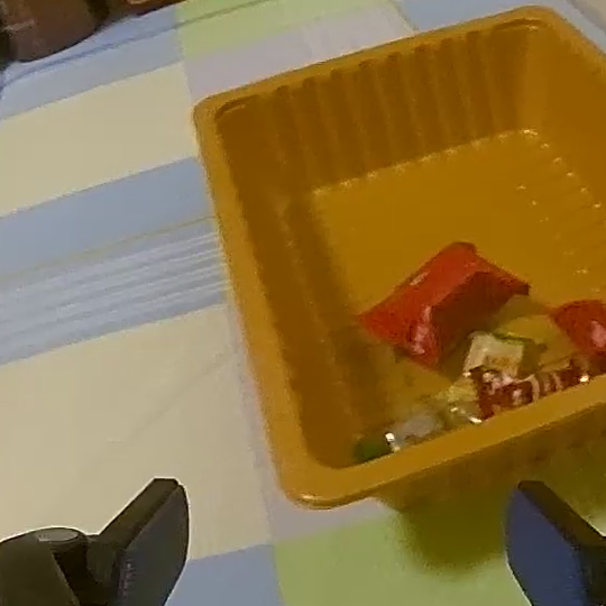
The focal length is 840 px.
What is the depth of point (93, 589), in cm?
9.1
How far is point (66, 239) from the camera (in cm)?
49.8
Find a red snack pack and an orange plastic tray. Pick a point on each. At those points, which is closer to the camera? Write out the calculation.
Red snack pack: pixel (458, 286), depth ≈ 35.5 cm
Orange plastic tray: pixel (502, 135), depth ≈ 48.0 cm
Compare the depths: 35.5 < 48.0
Closer: red snack pack
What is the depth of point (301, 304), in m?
0.395
